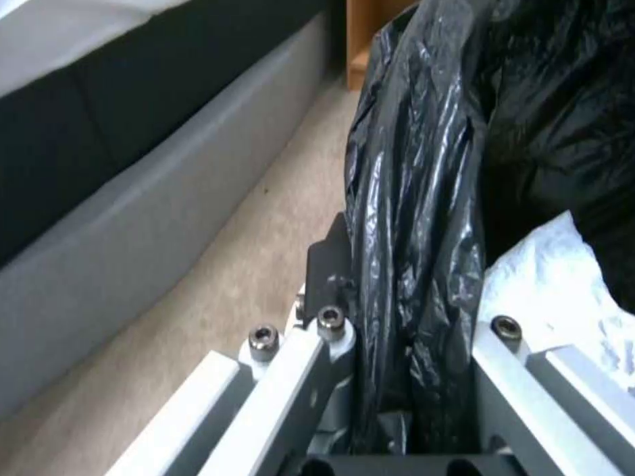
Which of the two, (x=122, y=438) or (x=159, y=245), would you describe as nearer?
(x=122, y=438)

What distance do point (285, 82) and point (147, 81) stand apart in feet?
1.152

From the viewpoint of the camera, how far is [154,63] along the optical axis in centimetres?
47.4

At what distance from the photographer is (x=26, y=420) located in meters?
0.446

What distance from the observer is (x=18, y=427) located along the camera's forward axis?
1.450 feet

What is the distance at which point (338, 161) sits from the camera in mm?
801

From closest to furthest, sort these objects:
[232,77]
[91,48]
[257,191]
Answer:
[91,48] < [232,77] < [257,191]

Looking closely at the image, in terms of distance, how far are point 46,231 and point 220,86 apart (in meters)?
0.326

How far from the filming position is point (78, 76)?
0.392m

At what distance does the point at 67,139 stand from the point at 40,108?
39 mm

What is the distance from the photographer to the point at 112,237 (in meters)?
0.459

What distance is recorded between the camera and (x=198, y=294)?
572 millimetres

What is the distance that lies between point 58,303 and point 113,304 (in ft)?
0.242

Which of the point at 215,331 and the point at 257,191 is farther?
the point at 257,191

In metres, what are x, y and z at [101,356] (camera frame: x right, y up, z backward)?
(-0.333, -0.138, -0.501)

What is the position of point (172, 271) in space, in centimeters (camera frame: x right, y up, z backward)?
(-25.1, -4.4, -56.8)

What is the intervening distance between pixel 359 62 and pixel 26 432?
944 mm

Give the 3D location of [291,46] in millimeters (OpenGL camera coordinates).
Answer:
(-61, 332, -758)

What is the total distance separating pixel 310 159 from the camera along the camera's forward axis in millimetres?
804

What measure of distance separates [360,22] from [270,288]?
0.678 meters

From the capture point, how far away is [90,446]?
418 mm

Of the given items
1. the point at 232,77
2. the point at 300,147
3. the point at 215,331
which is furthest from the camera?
the point at 300,147

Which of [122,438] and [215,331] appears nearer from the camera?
[122,438]
